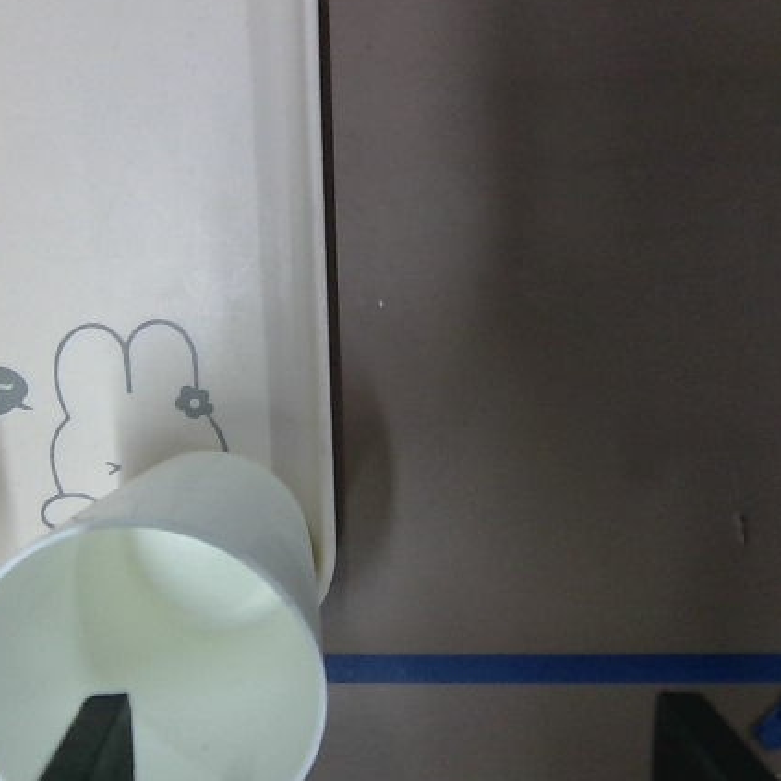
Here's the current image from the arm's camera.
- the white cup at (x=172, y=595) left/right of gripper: left
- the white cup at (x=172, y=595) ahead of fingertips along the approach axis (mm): 100
